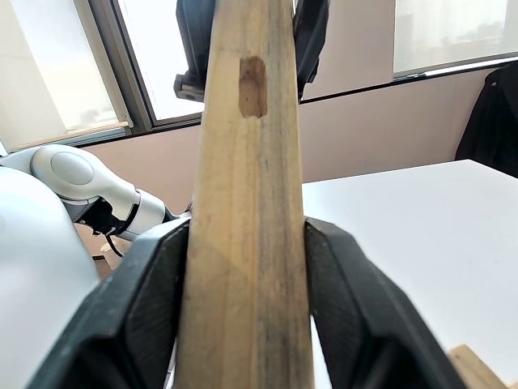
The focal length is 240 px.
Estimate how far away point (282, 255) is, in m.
0.084
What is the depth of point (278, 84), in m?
0.111
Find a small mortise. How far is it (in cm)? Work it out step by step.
Position in the image: (252, 85)
Edge pixels: (239, 87), (266, 87)
Size in the image = 266 - 239 = 27 px
Real size ≈ 1.2 cm
Depth = focal length * real size / size in the image = 240 * 1.2 / 27 = 10.7 cm
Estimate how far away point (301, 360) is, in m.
0.074
